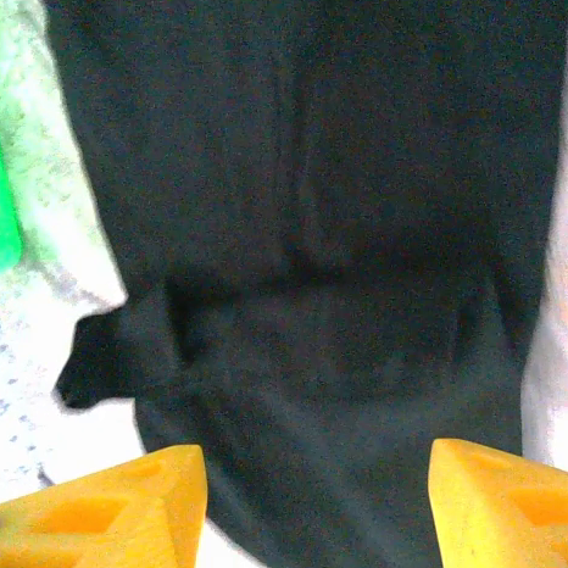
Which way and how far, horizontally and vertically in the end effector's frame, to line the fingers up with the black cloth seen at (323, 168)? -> Right by 0.4 centimetres / up by 3.3 centimetres.
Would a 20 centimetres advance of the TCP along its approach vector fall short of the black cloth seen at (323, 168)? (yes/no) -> No.
